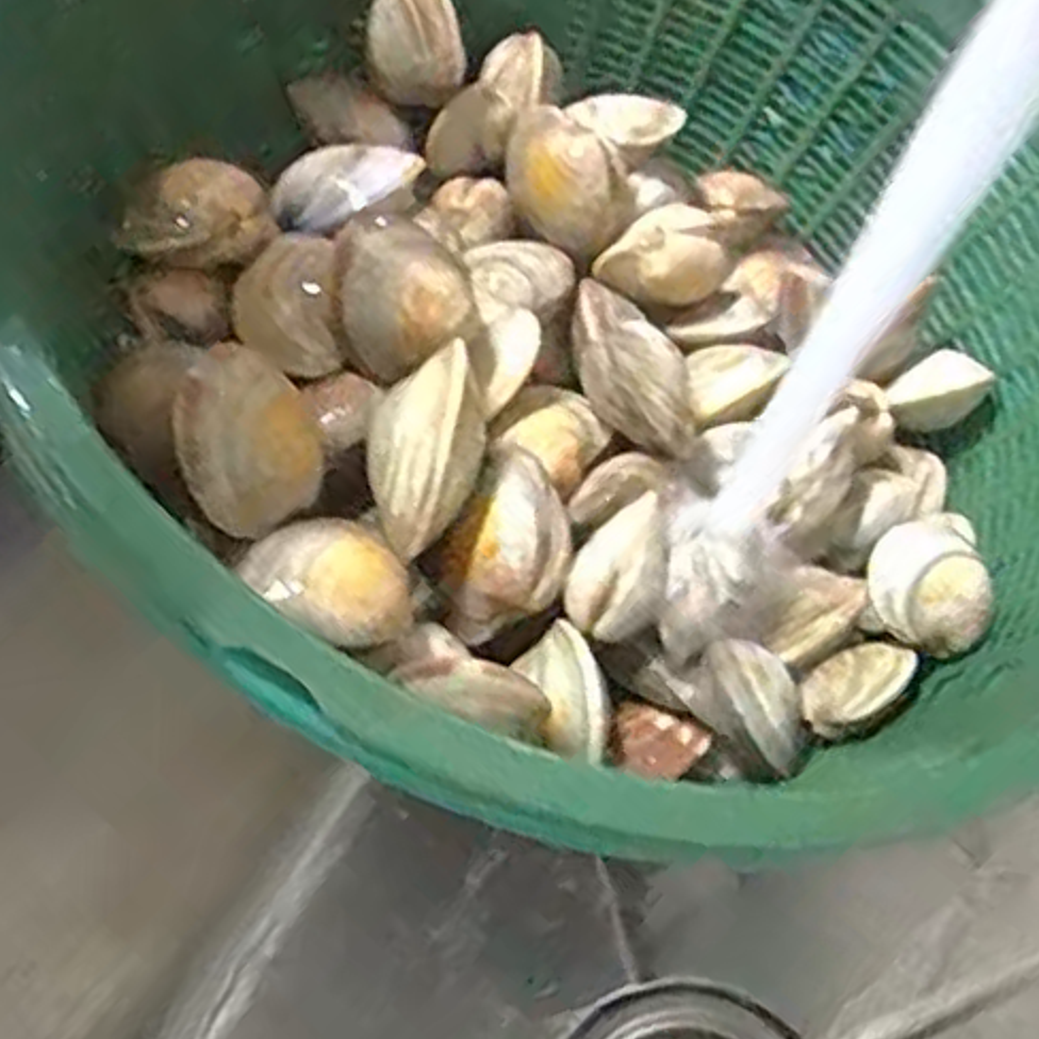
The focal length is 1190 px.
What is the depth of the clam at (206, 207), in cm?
30.5
